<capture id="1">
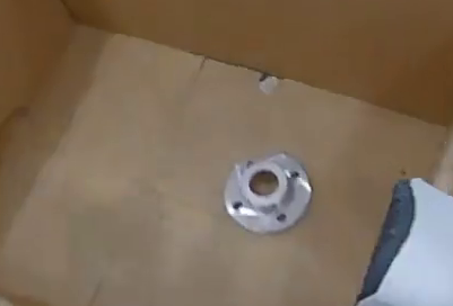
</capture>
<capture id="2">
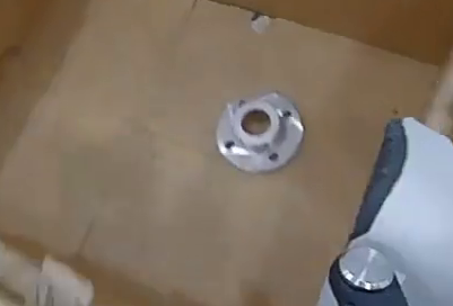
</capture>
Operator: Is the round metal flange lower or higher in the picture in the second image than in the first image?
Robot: Higher.
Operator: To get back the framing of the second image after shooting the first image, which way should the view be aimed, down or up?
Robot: Down.
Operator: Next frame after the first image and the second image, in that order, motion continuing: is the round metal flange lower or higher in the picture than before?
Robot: Higher.
